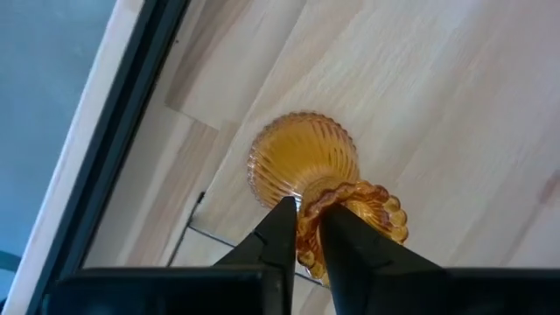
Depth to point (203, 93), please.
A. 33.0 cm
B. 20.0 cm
B
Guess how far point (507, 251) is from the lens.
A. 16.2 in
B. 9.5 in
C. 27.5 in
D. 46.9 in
B
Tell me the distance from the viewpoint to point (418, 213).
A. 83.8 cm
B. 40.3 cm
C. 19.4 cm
C
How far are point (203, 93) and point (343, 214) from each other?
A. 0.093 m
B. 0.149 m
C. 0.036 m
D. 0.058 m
B
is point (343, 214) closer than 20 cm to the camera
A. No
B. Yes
B
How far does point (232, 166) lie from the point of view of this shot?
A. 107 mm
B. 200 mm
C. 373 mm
B
